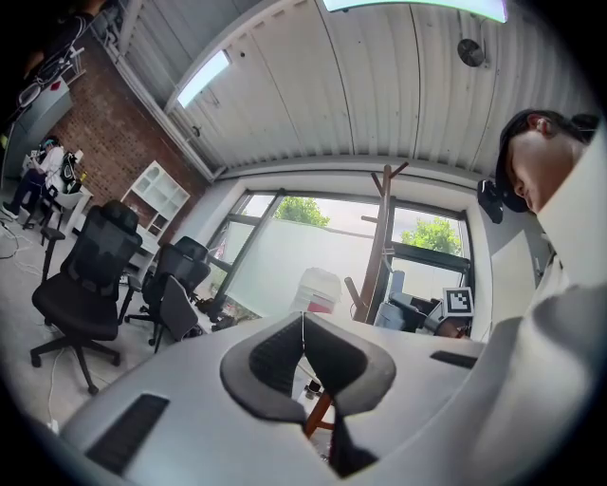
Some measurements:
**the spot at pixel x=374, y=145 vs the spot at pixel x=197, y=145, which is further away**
The spot at pixel x=197, y=145.

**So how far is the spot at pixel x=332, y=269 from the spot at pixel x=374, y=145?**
1.57 meters.

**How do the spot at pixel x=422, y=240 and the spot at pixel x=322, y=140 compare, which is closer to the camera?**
The spot at pixel x=422, y=240.

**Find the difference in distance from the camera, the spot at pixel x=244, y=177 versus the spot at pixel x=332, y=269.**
1.15 meters.

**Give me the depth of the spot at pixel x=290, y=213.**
2.18 meters.

